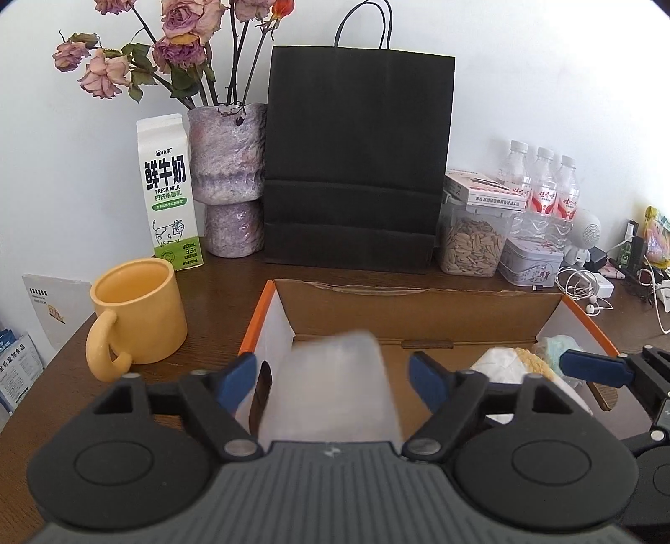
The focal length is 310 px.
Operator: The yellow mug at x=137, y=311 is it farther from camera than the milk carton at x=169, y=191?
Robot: No.
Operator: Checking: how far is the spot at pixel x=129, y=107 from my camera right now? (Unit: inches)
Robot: About 18.1 inches.
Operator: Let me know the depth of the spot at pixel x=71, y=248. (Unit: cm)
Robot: About 62.3 centimetres.
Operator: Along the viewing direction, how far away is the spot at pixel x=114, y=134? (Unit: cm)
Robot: About 48.7 centimetres.
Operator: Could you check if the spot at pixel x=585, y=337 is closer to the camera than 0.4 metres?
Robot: Yes.
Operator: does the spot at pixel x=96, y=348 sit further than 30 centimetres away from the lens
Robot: No.
